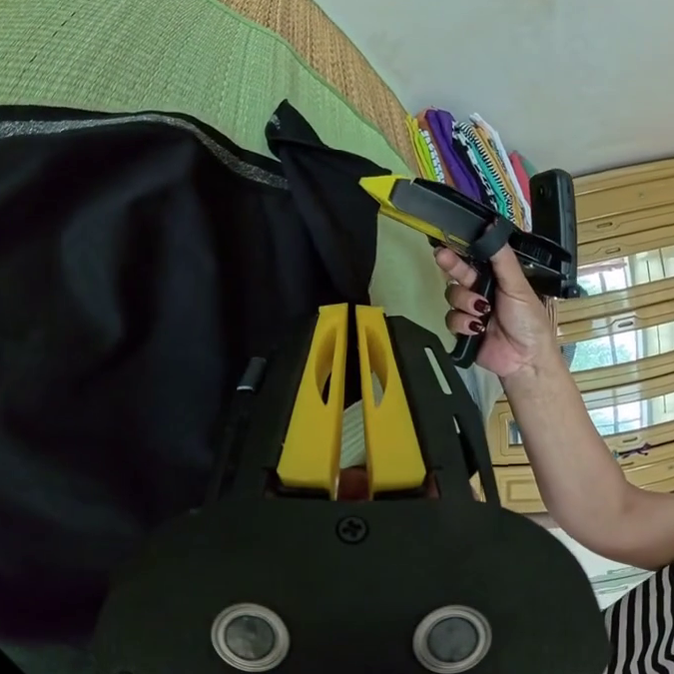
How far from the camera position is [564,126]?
0.71 m

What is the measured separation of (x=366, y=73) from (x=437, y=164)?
0.33 meters

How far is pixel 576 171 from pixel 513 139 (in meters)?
0.63

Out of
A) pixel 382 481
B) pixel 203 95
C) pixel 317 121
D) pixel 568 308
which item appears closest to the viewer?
pixel 382 481

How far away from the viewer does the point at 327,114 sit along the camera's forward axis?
316 mm

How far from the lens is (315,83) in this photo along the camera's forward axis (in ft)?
0.99

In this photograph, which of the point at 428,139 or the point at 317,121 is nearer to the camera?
the point at 317,121

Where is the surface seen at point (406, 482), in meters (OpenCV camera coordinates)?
(0.017, 0.036, 0.063)

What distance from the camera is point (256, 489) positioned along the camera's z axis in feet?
0.20

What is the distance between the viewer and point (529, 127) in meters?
0.76

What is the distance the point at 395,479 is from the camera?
63 millimetres

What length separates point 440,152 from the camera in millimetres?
672

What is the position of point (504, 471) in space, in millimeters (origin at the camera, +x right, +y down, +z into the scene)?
(1030, 859, 1453)

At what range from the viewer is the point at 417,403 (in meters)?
0.08

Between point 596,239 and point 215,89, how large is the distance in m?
1.75

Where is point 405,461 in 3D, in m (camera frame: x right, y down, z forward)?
(0.017, 0.032, 0.067)

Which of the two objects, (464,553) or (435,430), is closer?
(464,553)

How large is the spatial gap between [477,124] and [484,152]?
4.44 inches

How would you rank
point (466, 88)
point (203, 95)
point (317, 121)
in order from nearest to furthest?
point (203, 95), point (317, 121), point (466, 88)

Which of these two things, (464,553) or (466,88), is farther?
(466,88)

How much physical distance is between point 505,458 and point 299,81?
1.93 meters

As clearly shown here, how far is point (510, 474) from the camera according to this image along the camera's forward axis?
4.688 feet

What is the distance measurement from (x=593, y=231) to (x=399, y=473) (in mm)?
1764
